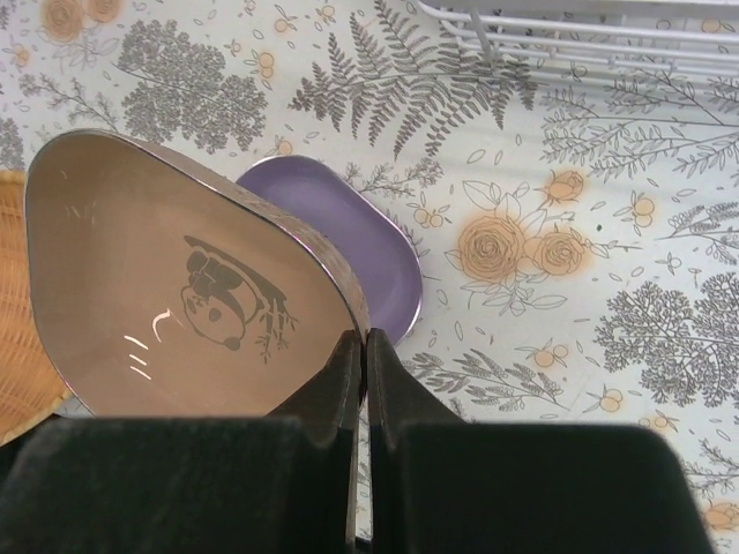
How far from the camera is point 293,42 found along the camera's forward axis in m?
0.299

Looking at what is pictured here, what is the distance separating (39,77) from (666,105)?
1.470ft

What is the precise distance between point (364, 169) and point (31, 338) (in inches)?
12.44

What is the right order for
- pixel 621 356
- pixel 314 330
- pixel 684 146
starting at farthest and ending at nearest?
1. pixel 621 356
2. pixel 684 146
3. pixel 314 330

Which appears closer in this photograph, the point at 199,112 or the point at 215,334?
the point at 215,334

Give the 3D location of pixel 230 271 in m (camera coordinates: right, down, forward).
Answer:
(-0.058, -0.004, 0.187)

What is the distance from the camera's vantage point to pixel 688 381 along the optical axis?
0.265m

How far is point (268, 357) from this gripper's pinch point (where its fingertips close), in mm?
65

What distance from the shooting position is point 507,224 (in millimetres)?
280

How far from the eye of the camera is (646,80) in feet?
0.816

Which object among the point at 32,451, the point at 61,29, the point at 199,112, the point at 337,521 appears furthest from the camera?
the point at 61,29

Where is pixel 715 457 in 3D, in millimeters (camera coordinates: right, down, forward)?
(206, 105, 268)

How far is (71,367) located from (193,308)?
62 mm

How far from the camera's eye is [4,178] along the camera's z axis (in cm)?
35.6

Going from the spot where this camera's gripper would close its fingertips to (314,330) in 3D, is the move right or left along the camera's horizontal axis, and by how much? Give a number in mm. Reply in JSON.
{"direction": "left", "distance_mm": 20}

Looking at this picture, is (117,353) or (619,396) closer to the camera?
(117,353)

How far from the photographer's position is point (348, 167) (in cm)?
30.2

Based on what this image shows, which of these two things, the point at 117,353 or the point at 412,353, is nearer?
the point at 117,353

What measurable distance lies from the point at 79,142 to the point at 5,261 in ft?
1.015

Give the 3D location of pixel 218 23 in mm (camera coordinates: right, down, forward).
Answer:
(-105, -179, 312)

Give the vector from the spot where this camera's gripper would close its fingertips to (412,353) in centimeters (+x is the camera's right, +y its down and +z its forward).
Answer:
(3.1, 3.0, 16.0)

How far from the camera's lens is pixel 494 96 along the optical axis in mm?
271

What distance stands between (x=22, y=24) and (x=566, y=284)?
452 mm

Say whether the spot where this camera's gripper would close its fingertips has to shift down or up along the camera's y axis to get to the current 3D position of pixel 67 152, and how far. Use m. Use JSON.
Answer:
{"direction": "up", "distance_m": 0.063}

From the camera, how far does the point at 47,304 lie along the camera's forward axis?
7.51 inches

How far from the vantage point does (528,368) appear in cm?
29.0

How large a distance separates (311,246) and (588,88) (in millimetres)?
211
